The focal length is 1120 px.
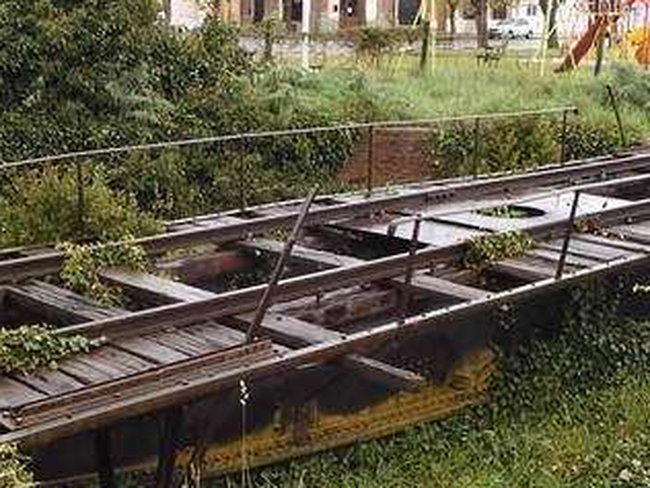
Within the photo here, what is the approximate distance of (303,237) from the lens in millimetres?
8951

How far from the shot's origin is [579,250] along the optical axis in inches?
349

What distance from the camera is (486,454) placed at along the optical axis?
7538 mm

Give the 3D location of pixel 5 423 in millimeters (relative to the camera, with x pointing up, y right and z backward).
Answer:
(-765, -1368, -4727)

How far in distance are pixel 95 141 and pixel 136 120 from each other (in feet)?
1.90

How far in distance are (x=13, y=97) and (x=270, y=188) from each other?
3368 mm

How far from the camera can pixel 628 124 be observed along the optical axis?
58.3 ft

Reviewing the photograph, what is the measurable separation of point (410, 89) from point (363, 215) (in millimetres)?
9912

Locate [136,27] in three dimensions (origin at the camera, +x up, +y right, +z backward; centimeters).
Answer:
(277, -243, -1461)

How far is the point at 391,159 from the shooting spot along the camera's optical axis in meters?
16.4

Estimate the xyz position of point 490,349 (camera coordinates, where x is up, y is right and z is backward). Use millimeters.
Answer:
(-751, 1177, -7973)

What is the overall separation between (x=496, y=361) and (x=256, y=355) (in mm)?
2810

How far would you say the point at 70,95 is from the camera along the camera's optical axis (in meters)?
14.2

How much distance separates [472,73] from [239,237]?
45.9 feet

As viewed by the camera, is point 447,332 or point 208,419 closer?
point 208,419

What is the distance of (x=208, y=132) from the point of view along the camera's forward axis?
14.8 m

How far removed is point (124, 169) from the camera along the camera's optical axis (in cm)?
1307

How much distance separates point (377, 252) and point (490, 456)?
2064mm

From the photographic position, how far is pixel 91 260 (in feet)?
23.9

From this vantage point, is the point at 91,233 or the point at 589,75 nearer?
the point at 91,233

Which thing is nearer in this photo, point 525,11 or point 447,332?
point 447,332

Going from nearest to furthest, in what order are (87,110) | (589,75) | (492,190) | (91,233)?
(91,233), (492,190), (87,110), (589,75)

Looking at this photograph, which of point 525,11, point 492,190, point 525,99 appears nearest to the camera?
point 492,190
